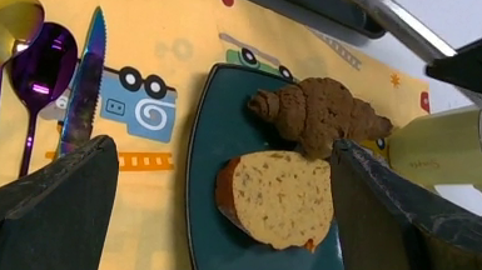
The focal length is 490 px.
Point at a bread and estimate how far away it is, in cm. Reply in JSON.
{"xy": [276, 195], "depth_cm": 38.6}
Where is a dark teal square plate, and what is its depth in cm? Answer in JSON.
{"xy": [233, 266], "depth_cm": 36.2}
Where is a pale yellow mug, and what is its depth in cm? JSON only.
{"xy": [456, 145], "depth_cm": 48.1}
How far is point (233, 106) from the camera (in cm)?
39.6
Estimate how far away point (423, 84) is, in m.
0.638
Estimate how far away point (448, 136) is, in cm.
49.1
